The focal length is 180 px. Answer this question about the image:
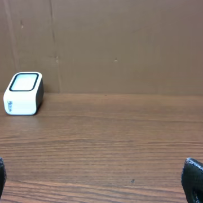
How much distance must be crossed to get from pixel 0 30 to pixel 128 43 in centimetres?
41.0

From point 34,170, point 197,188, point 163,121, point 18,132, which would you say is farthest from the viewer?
point 163,121

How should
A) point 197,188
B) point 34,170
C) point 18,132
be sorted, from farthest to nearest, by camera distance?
point 18,132
point 34,170
point 197,188

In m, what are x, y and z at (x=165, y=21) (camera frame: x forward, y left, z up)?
(0.538, -0.185, 0.234)

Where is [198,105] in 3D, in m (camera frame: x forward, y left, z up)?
(0.563, -0.290, -0.011)

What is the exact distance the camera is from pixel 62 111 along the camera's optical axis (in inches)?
20.55

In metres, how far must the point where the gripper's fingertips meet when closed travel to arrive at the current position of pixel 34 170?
0.273

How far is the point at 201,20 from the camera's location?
53.4 cm

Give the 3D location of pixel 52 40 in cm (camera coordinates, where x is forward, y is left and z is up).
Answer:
(57.6, 15.6, 19.4)

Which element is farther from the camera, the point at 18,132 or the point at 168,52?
the point at 168,52

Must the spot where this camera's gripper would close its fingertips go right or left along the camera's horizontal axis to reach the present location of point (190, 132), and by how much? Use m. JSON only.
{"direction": "right", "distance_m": 0.210}

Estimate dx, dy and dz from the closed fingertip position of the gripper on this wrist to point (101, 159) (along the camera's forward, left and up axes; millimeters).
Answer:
(256, -5, -77)

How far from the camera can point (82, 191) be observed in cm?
28.8

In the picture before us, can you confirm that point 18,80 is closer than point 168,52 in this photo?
Yes

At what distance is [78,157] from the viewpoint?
1.168ft

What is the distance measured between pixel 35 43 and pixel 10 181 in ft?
1.421

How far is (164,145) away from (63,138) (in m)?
0.220

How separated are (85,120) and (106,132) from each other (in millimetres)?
76

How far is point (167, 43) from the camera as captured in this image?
0.566 metres

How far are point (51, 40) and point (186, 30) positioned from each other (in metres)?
0.412

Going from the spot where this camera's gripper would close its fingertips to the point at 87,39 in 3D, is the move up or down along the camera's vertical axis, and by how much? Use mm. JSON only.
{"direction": "up", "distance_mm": 229}

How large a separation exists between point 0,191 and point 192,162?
95mm

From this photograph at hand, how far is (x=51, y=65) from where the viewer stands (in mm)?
612

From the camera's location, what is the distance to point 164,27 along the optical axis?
0.547 m

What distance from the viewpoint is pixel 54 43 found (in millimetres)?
578

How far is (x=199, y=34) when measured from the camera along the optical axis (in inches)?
21.69

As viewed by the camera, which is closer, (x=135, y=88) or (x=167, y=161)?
(x=167, y=161)
